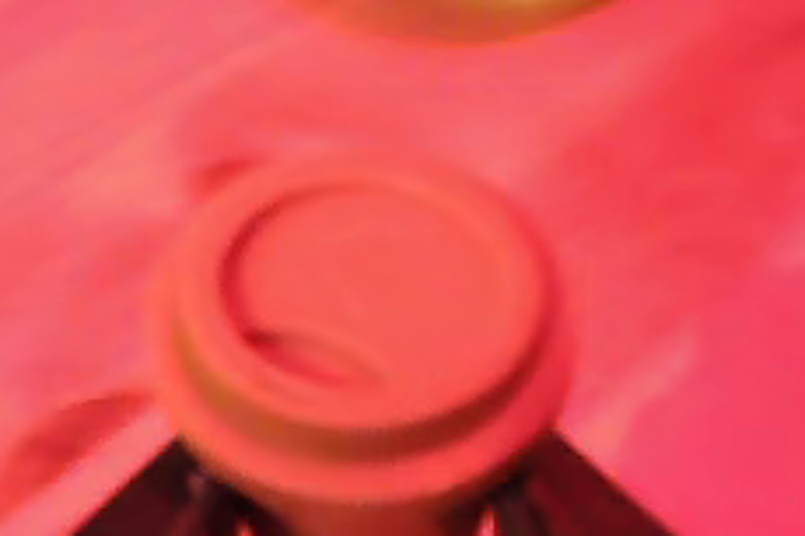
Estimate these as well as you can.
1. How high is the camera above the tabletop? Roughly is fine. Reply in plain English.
The camera is 203 mm above the tabletop.
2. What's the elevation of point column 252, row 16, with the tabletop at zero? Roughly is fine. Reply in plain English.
Point column 252, row 16 is 0 mm above the tabletop.
